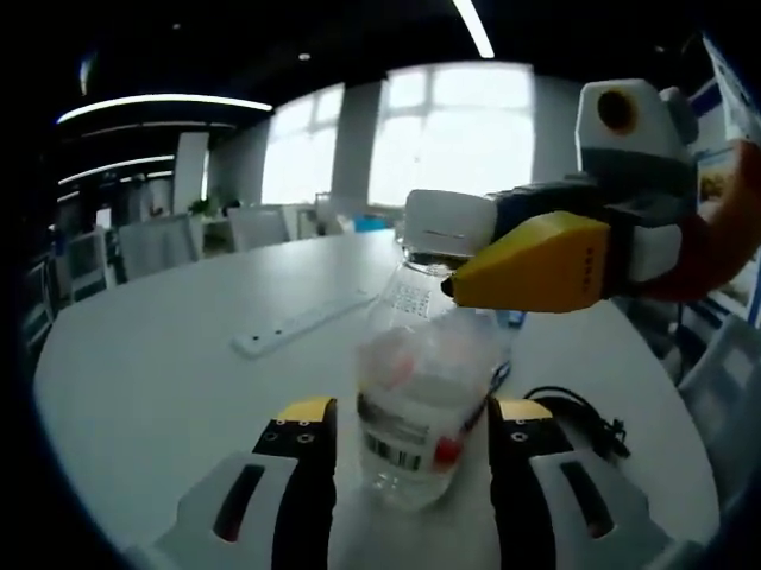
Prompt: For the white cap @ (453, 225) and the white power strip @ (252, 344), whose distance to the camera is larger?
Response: the white power strip

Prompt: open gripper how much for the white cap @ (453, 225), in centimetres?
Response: roughly 2.0 cm

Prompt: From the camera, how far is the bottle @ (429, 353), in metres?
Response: roughly 0.079 m

